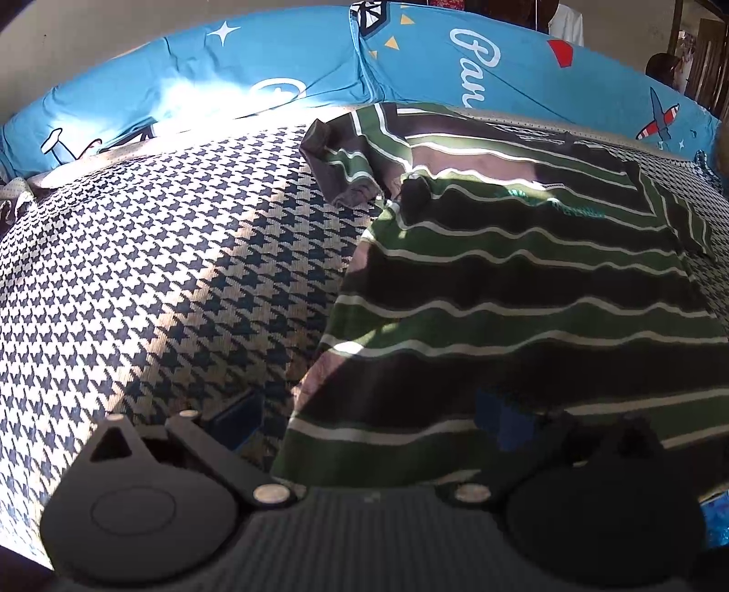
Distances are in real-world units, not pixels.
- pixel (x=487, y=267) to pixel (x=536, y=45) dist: 45.8 centimetres.
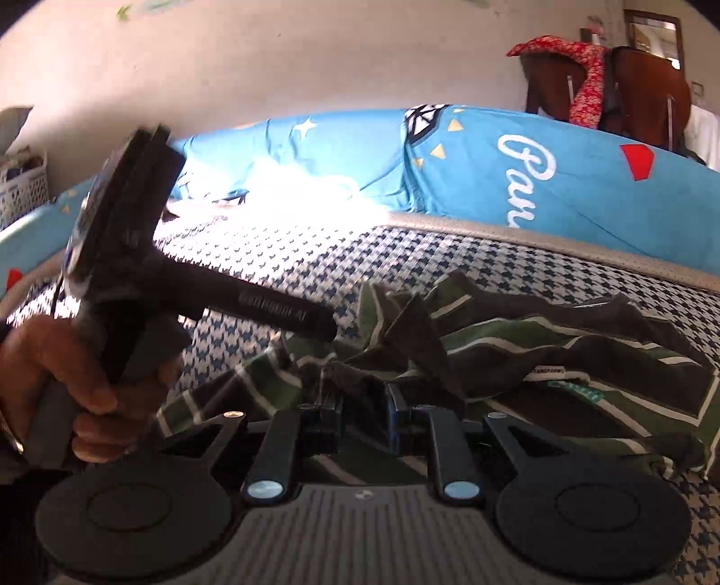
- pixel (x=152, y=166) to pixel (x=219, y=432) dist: 10.6 centimetres.
